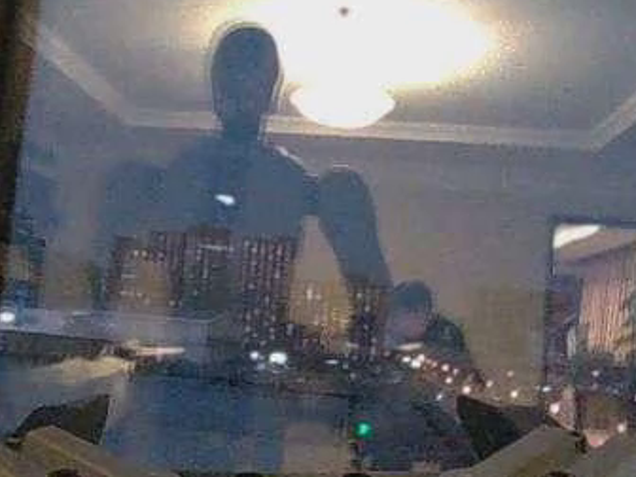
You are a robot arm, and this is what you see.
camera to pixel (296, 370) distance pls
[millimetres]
around 233mm

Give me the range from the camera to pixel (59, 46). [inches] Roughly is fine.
around 9in

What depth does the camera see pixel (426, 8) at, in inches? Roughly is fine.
around 10in

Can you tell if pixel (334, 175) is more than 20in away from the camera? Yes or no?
no

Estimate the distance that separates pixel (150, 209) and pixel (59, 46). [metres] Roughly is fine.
around 0.06m

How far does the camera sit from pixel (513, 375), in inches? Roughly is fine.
around 9in

